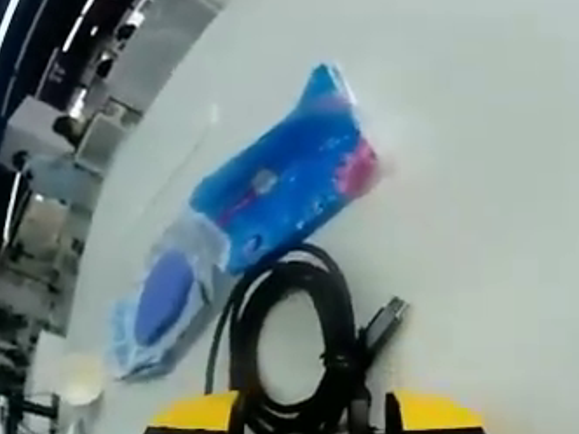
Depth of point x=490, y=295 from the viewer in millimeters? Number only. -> 115
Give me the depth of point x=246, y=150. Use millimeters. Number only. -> 236
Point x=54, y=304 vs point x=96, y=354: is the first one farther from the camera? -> yes
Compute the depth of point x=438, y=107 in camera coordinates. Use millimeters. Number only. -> 169
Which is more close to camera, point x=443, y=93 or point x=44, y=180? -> point x=443, y=93
